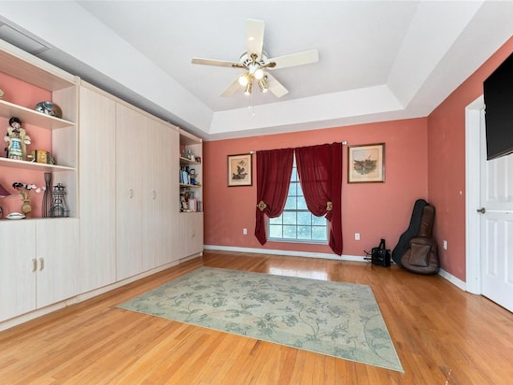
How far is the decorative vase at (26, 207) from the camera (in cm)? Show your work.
Edge pixels: (25, 199), (27, 217)
Real size: about 18.1 cm
Size in the image = sqrt((27 - 25)^2 + (217 - 199)^2) = 18 px
Focal length: about 240 px
Depth = focal length * real size / size in the image = 240 * 18.1 / 18 = 241.3 cm
